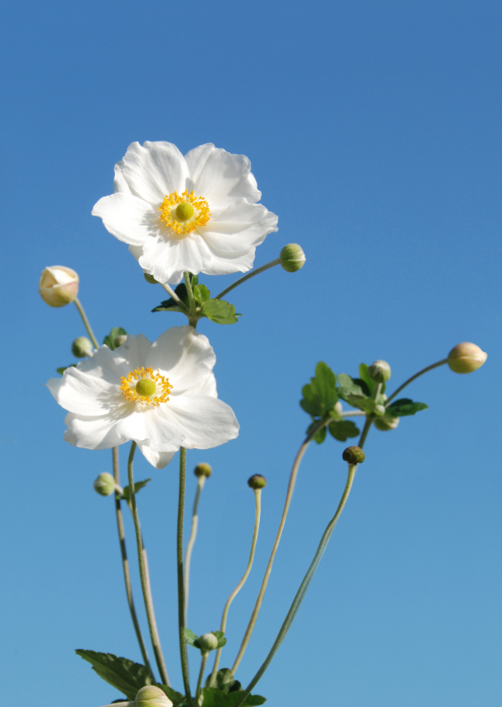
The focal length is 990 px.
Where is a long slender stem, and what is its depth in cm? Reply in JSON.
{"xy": [278, 541], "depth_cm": 40.9}
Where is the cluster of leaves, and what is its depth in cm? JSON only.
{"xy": [352, 396], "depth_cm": 41.1}
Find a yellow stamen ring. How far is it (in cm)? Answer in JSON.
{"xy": [145, 387], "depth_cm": 38.0}
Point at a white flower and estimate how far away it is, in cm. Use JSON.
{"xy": [147, 397], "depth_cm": 38.1}
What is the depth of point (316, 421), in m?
0.439
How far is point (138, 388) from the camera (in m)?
0.381
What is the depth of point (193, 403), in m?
0.383
